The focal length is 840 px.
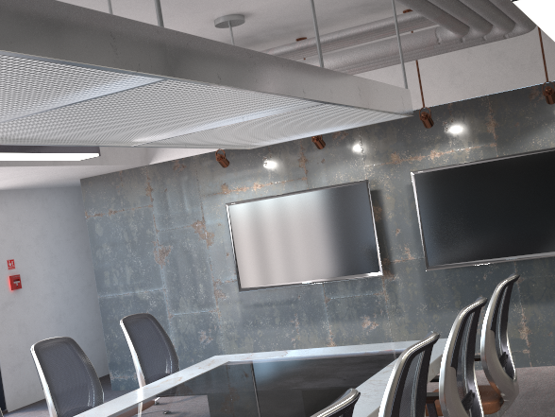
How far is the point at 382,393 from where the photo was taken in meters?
4.25

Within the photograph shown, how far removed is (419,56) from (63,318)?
19.7ft

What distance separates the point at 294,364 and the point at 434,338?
7.68 feet

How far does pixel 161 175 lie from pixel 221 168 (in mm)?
766

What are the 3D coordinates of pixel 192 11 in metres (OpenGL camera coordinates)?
(-0.65, 1.48, -6.32)

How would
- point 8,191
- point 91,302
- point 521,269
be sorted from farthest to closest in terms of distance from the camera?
1. point 91,302
2. point 8,191
3. point 521,269

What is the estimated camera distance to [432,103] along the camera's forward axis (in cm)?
805

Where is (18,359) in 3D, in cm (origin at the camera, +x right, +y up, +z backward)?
(-305, -177, -972)

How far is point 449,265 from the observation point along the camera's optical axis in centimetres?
793

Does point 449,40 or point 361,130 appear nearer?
point 449,40

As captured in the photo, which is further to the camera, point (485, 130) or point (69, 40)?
point (485, 130)

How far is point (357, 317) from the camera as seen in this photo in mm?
8494

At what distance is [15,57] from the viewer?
2534mm

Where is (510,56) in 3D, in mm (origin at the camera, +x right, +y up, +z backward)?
(2120, 1386, -7728)

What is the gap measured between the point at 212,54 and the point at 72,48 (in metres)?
0.94

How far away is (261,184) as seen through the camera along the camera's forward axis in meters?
8.86

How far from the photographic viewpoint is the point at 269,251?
344 inches

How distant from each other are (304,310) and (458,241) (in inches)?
71.1

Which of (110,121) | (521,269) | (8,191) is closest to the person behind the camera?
(110,121)

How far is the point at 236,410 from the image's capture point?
4.37 meters

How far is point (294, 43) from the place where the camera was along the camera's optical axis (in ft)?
23.7

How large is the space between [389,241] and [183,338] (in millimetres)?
2666

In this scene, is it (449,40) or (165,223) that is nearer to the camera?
(449,40)
